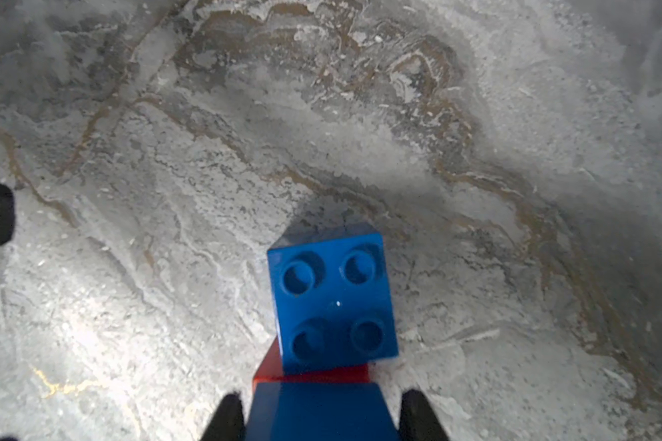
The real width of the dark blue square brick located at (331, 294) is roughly 2.7 centimetres.
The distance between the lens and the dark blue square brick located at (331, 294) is 10.5 centimetres.
